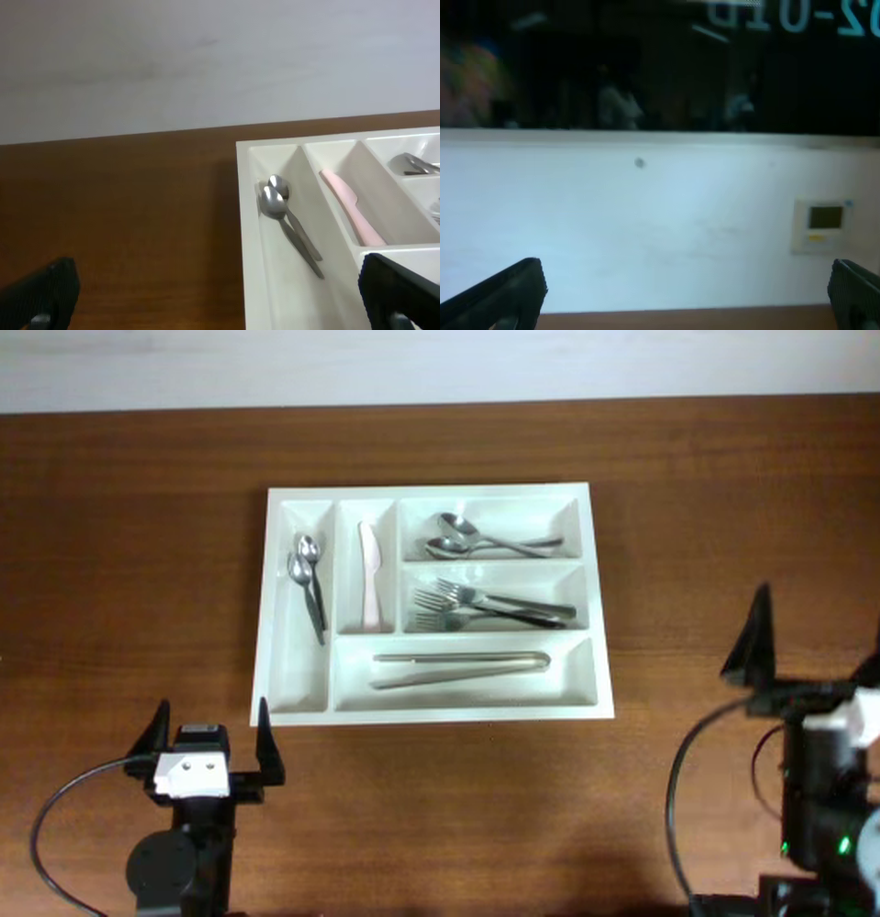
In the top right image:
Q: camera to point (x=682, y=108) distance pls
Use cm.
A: 60.9cm, roughly.
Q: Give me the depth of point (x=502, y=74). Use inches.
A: It's about 23.5in away.
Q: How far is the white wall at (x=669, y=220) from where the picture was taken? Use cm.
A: Somewhere near 62.9cm.
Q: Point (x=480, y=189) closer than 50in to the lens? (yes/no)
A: Yes.
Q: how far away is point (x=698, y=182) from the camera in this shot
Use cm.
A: Roughly 61.6cm.
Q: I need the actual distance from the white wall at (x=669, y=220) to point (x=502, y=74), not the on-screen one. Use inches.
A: Straight line: 17.2in.
